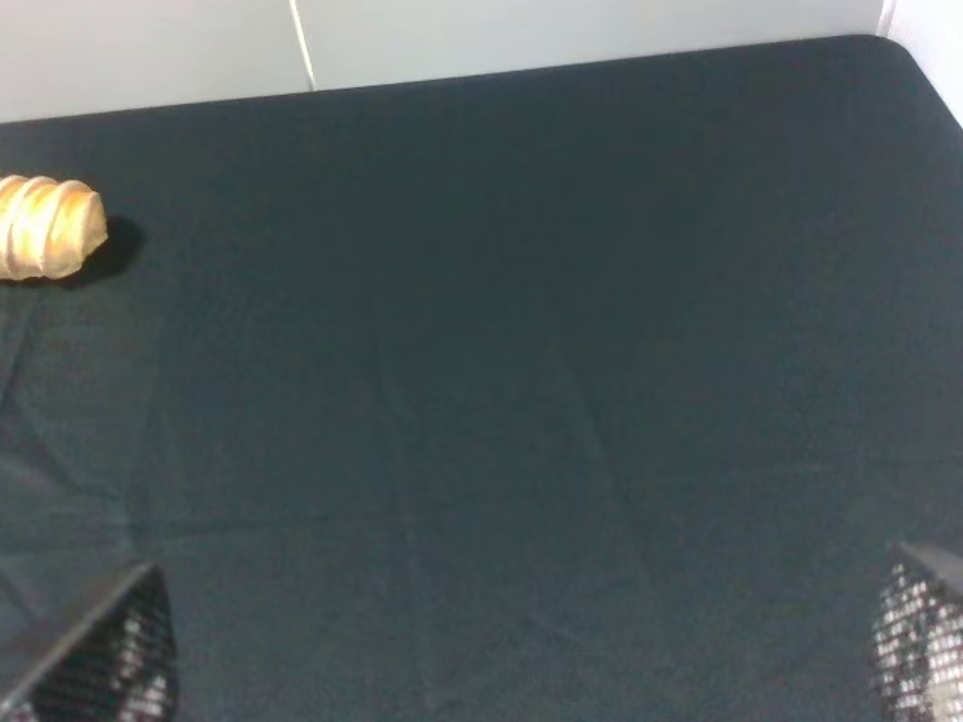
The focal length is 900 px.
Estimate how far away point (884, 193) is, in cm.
53.7
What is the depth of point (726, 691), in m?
0.341
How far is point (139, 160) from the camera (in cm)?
61.4
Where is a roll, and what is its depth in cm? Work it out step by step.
Position in the image: (48, 226)
Endpoints: (54, 179), (54, 279)
Apparent size = 279 − 179 = 100 px
Actual size ≈ 5.7 cm
Depth = focal length × actual size / apparent size = 900 × 5.7 / 100 = 51.3 cm
